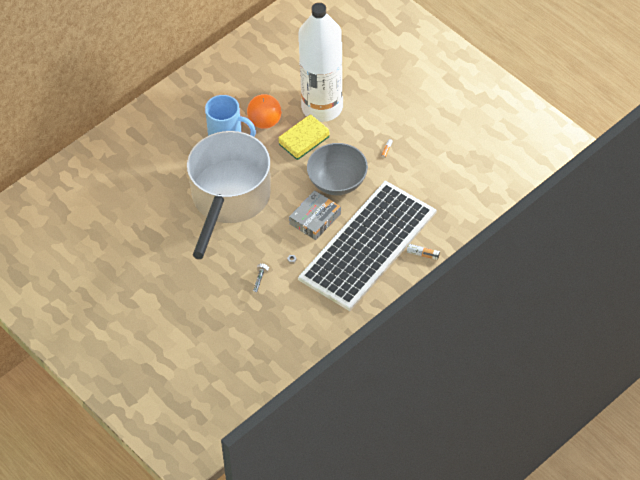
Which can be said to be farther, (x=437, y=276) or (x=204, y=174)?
(x=204, y=174)

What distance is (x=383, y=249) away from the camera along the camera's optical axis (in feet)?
13.082

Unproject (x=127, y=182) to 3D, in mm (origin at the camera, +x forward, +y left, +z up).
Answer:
(4122, 403, 120)

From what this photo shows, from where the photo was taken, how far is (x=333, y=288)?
3.934 meters

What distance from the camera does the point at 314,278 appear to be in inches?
155.47

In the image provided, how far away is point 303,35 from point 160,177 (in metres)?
0.429

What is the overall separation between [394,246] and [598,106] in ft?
4.236

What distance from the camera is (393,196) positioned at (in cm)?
406.6

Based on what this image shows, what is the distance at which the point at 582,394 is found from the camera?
14.382 feet

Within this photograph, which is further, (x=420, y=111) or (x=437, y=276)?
(x=420, y=111)

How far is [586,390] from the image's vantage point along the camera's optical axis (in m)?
4.386

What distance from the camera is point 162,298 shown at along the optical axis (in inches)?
155.47

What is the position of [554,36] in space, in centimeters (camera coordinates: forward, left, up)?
(523.5, -62.4, 54.2)

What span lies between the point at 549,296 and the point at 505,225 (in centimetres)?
41.4

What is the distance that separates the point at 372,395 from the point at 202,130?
2.979ft

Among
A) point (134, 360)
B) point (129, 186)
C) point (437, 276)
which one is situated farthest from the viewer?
point (129, 186)

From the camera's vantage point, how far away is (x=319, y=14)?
3973 millimetres
